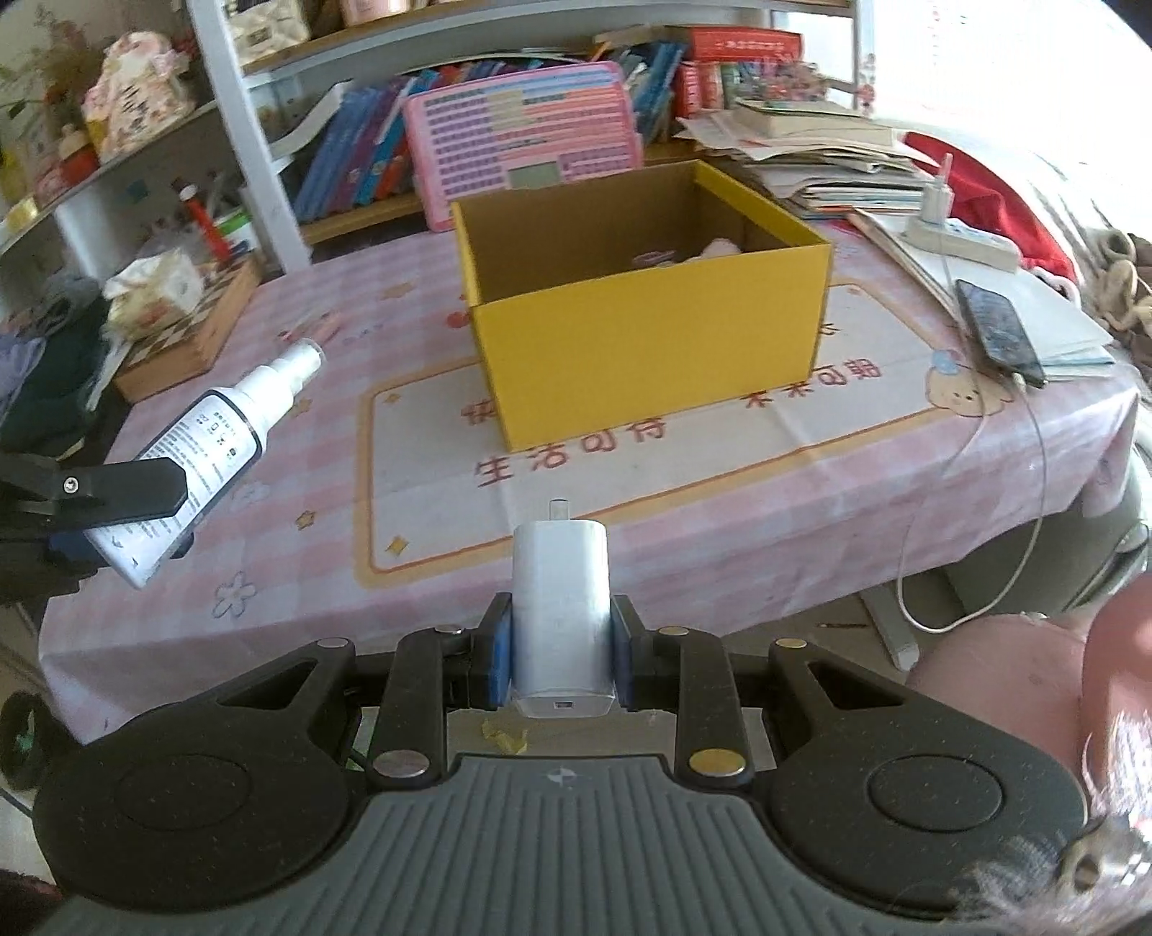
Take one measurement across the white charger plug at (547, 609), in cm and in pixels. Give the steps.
True size: about 2.3 cm
Endpoints: (512, 609), (610, 609)
Apparent size = 610 - 512 = 98 px
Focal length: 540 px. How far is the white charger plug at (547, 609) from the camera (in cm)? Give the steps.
Distance = focal length * true size / apparent size = 540 * 2.3 / 98 = 12.7 cm
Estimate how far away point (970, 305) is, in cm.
39.8
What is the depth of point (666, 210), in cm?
46.7
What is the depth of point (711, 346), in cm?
34.0
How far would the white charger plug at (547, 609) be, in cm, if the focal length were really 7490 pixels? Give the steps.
Distance = focal length * true size / apparent size = 7490 * 2.3 / 98 = 175.8 cm
